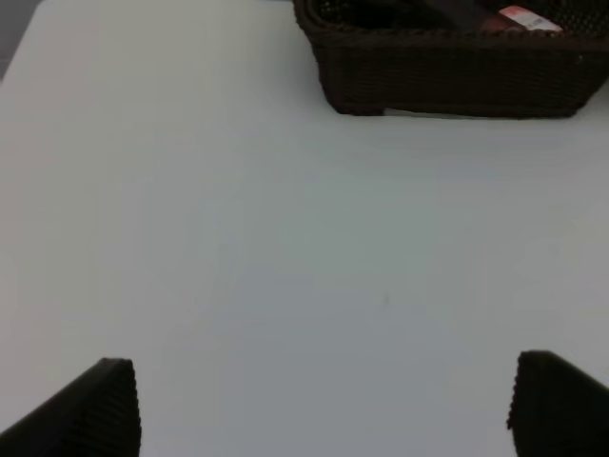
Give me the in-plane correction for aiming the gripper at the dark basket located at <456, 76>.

Right by 4.7 inches, up by 0.2 inches

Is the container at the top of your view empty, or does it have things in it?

It has things in it.

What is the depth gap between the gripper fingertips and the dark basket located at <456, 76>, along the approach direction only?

15.2 inches

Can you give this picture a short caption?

A dark woven basket holding a few items sits at the far side of a mostly bare, pale tabletop.

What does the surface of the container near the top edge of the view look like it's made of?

It looks like dark brown woven wicker or a similar woven material.

